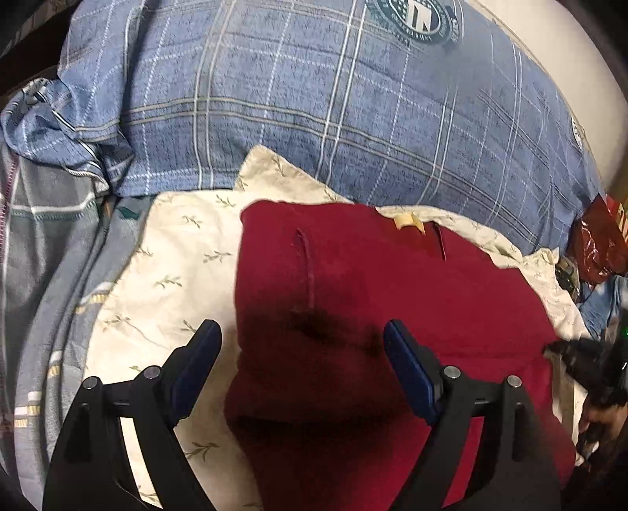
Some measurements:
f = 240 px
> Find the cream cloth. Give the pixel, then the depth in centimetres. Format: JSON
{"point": [172, 275], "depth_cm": 16.3}
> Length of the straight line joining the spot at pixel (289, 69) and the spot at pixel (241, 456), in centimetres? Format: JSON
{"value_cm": 33.1}
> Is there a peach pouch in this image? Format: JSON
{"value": false}
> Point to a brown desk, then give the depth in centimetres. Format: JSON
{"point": null, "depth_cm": null}
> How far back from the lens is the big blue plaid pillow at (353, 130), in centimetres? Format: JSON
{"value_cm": 24.3}
